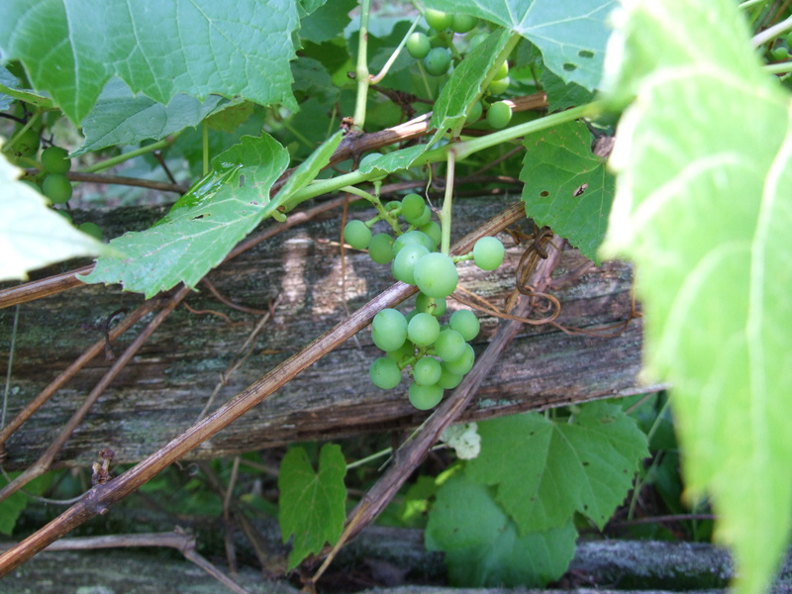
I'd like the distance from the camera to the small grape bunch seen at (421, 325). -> ~284 millimeters
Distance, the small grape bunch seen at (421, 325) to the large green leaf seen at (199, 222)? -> ~93 millimeters
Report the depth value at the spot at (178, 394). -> ~378 millimeters
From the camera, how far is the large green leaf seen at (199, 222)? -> ~297 millimeters
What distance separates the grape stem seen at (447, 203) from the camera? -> ~293 millimeters
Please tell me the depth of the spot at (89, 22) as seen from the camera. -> ~285 millimeters
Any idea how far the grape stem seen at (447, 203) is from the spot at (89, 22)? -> ~146 millimeters
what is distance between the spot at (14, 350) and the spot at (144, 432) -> ~74 millimeters
